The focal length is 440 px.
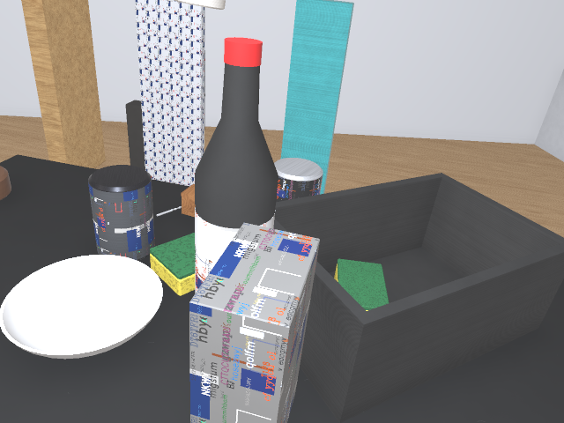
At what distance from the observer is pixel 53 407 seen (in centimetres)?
38.6

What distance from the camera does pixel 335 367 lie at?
15.32 inches

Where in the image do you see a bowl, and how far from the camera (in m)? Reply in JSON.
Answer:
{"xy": [81, 306], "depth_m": 0.492}

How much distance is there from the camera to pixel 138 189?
531mm

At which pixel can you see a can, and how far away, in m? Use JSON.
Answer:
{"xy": [122, 211], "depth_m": 0.532}

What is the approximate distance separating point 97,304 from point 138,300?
0.151 feet

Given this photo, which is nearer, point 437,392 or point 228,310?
point 228,310

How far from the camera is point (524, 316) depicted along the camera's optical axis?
498 mm

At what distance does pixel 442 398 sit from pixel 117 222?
41.0 centimetres

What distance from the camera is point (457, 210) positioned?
600mm

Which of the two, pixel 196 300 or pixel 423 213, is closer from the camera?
pixel 196 300

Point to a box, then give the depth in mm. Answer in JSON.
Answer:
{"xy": [251, 328], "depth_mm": 258}

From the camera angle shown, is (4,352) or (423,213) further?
(423,213)

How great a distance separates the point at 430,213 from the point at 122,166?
43.2 cm

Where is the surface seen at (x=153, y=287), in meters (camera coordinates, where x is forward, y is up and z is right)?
(0.498, -0.086, -0.145)

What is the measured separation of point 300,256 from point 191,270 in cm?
24.6

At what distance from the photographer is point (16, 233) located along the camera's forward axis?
23.96 inches

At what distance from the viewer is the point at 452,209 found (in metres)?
0.608

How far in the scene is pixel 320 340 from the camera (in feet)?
1.327

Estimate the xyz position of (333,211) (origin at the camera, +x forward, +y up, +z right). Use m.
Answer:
(0.540, -0.001, 0.063)
